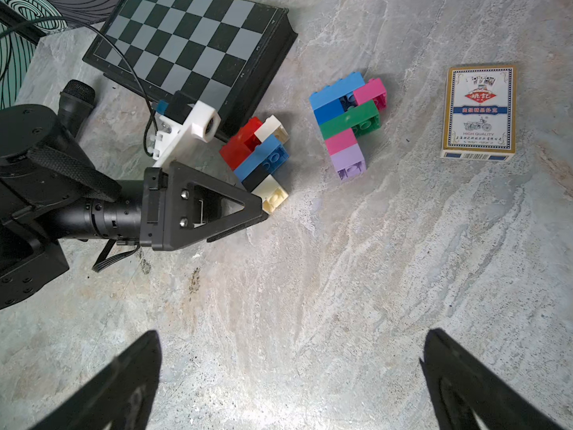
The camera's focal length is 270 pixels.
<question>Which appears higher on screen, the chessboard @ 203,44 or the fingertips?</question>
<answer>the chessboard @ 203,44</answer>
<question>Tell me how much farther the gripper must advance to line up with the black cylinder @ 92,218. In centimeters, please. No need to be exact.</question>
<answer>14</answer>
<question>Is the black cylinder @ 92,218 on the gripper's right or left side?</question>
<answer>left</answer>
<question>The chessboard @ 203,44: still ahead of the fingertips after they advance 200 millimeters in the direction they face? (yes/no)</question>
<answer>yes</answer>
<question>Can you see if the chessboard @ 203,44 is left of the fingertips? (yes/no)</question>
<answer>yes</answer>
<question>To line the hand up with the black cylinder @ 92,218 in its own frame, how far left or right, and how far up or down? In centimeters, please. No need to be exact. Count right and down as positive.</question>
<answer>(-18, 4)</answer>
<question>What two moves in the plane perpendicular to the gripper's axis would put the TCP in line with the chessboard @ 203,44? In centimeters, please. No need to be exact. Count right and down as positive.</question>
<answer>(-12, -9)</answer>
